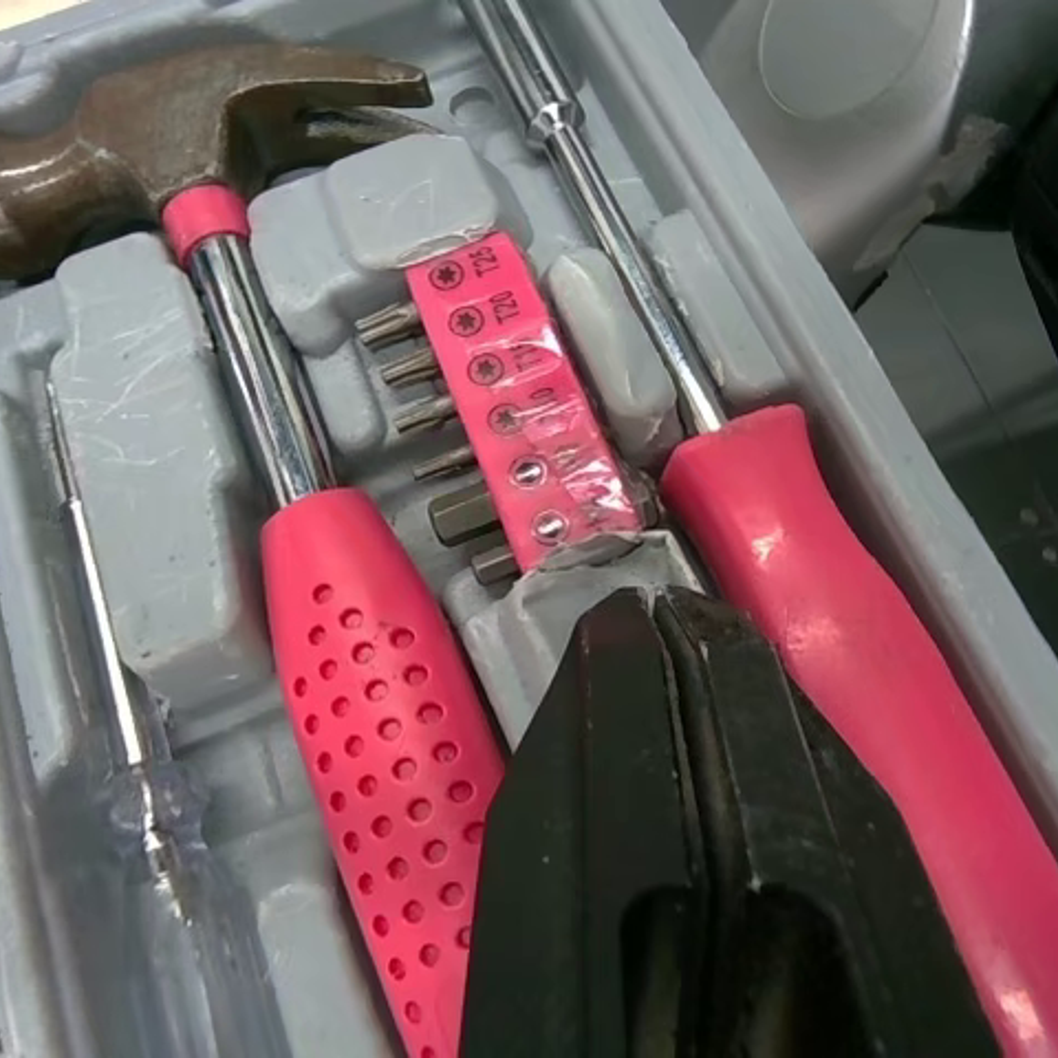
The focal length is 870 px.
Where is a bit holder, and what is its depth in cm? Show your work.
Position in the image: (508, 400)
Edge pixels: (463, 423), (577, 375)
Span in pixels = sqrt((577 - 463)**2 + (423 - 375)**2) = 124 px
Actual span ~ 1.5 cm
Depth = focal length * actual span / span in pixels = 870 * 1.5 / 124 = 10.5 cm
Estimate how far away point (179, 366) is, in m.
0.11
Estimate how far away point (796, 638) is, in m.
0.10
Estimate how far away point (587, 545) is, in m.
0.10
